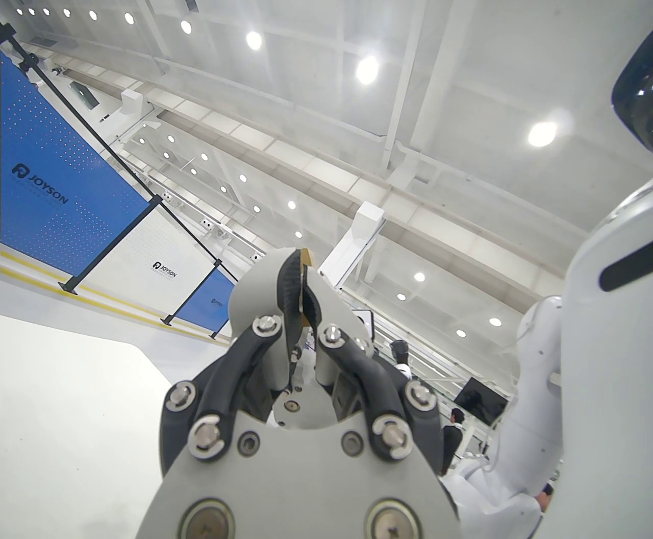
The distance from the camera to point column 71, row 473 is 25 cm.
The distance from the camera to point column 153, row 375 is 59 cm.
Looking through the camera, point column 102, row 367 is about 47 cm away.
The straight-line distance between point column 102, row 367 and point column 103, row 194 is 205 cm.
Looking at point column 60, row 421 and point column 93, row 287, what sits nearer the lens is point column 60, row 421.
